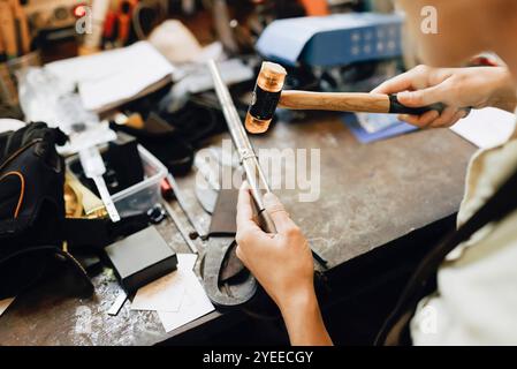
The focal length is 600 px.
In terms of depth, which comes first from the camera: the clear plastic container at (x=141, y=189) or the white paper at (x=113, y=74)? clear plastic container
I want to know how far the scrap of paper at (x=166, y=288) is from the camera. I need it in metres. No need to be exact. 0.77
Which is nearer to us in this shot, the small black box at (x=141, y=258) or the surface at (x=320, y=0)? small black box at (x=141, y=258)
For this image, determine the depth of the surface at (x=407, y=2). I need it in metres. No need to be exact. 0.68
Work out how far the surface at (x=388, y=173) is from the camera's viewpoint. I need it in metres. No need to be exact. 0.93
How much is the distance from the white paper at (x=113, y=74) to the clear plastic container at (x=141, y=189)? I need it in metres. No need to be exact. 0.32
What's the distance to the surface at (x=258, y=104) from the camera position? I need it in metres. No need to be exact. 0.74
